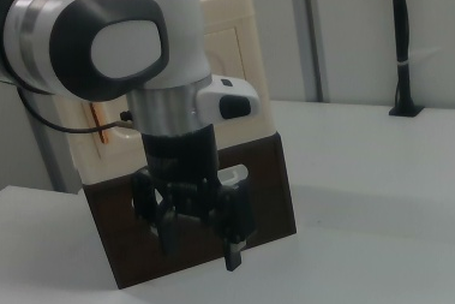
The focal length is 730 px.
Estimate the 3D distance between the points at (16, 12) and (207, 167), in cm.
22.8
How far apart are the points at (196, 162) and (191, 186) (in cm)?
3.8
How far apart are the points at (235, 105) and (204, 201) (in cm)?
11.0
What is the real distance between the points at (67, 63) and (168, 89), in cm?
11.4
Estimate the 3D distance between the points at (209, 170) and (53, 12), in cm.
22.2
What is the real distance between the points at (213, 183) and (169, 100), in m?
0.11
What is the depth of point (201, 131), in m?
0.76
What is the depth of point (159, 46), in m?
0.65
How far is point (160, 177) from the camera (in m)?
0.76
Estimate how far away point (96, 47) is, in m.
0.61
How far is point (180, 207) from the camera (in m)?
0.80
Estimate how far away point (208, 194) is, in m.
0.77
